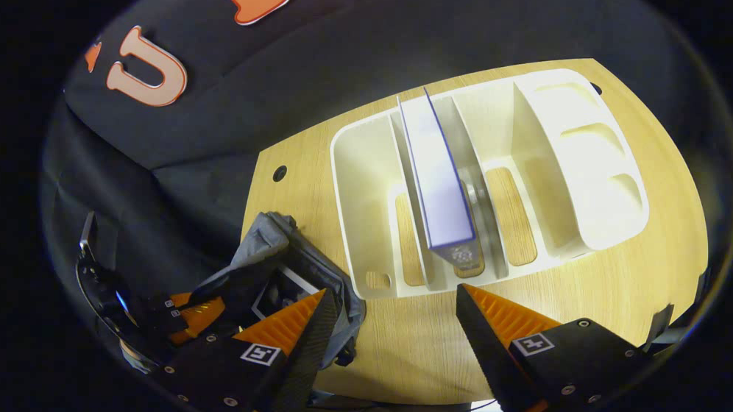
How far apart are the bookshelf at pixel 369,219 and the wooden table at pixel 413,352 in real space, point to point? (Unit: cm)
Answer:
25.4
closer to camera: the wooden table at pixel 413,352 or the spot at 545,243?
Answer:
spot at 545,243
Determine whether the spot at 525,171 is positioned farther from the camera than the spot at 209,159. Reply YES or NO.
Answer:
NO
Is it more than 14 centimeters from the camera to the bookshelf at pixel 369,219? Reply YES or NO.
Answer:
YES
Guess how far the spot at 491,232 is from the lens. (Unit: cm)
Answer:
29.6
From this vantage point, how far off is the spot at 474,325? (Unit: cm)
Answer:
10.3
